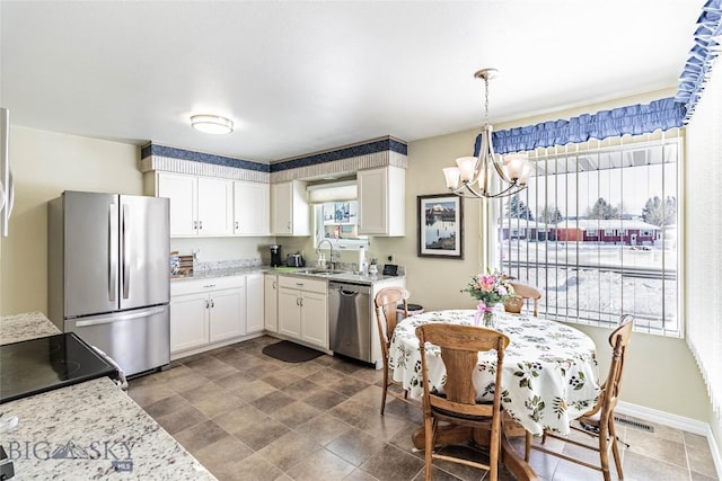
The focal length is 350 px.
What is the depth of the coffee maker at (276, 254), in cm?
529.7
